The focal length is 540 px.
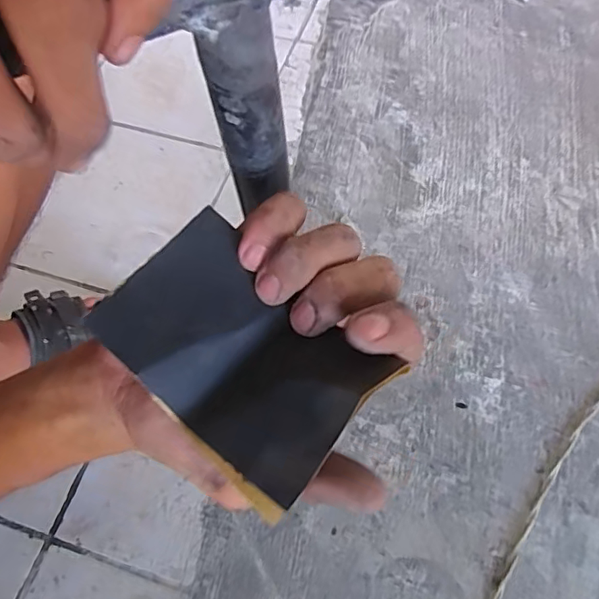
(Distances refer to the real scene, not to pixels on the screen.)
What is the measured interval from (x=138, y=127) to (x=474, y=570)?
2.518 feet

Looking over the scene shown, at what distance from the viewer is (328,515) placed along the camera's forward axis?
565 millimetres

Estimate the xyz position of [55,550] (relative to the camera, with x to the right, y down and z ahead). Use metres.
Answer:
(-0.256, 0.263, 0.516)

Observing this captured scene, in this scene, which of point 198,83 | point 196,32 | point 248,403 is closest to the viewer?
point 196,32

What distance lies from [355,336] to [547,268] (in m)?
0.662

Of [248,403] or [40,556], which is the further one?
[40,556]

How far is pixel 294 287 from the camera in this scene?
0.207 meters

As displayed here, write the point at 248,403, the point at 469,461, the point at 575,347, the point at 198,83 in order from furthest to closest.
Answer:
the point at 198,83 → the point at 575,347 → the point at 469,461 → the point at 248,403

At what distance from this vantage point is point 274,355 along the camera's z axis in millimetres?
210

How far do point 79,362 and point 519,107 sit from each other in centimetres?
88.9

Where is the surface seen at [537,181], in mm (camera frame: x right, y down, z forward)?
(343, -167, 854)

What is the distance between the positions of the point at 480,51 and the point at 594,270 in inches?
18.44

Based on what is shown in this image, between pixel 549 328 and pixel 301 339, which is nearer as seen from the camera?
pixel 301 339

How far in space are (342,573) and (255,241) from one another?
43.9 centimetres

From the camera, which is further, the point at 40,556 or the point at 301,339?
the point at 40,556

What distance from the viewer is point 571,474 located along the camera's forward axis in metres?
0.609

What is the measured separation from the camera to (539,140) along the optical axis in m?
0.899

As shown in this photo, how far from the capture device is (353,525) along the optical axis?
0.559m

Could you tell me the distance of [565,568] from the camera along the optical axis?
0.551 m

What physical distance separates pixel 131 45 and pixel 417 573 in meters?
0.544

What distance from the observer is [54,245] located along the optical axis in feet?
2.383

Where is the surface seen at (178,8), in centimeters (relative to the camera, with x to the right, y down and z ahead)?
(-3.5, -8.1, 15.9)

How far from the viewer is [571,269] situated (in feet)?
2.523
